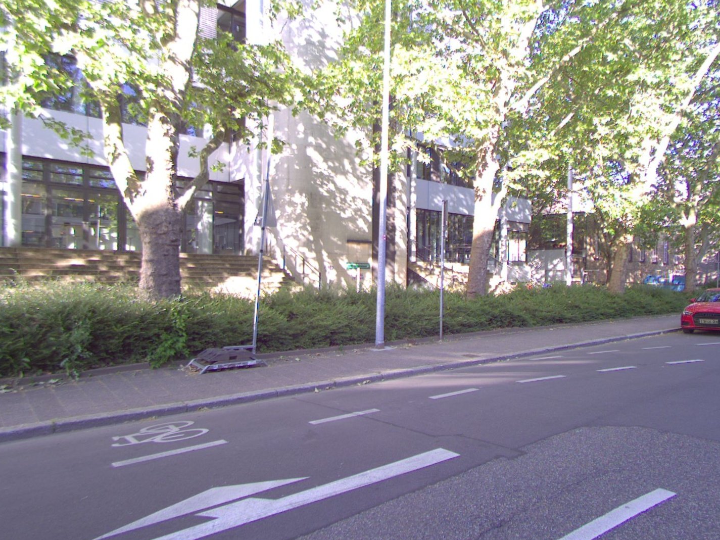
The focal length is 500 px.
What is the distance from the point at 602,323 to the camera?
16.4 meters

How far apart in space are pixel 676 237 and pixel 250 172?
46.2 m

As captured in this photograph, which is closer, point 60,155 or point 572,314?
point 572,314

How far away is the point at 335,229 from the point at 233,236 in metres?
7.10

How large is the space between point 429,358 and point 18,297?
677cm

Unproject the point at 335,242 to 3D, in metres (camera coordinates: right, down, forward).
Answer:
(-0.97, -1.07, 19.94)

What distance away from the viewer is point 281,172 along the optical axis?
1923cm

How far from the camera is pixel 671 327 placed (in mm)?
15901

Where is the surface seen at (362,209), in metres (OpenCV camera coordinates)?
(0.09, -2.38, 20.79)

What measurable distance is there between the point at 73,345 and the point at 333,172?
45.6ft

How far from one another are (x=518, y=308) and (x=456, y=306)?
263cm

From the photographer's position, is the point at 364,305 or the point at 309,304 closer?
the point at 309,304

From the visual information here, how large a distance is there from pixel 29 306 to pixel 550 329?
12.5 m

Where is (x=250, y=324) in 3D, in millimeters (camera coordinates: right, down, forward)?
(-1969, 951, 9073)

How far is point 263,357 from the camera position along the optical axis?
8984mm

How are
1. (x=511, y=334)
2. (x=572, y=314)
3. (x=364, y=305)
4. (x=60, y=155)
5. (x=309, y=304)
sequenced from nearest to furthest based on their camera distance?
(x=309, y=304) → (x=364, y=305) → (x=511, y=334) → (x=572, y=314) → (x=60, y=155)

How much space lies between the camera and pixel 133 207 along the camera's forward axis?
28.4 feet

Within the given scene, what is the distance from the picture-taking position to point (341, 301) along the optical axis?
11110 mm

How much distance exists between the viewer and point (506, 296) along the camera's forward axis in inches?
566

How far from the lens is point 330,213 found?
19724 mm

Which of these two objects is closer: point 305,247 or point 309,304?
point 309,304

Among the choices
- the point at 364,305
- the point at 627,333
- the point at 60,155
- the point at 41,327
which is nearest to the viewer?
the point at 41,327

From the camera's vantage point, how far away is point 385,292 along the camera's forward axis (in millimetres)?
10547
